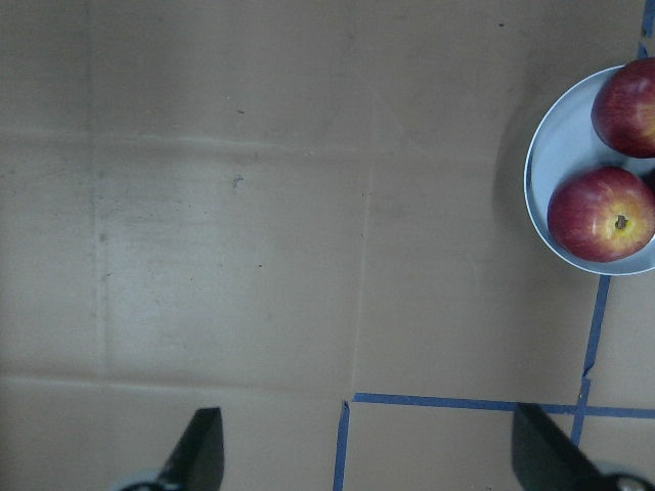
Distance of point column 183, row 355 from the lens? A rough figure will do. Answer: approx. 0.47 meters
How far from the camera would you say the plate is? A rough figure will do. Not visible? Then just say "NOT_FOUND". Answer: approx. 0.43 meters
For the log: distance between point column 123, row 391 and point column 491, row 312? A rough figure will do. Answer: approx. 0.37 meters
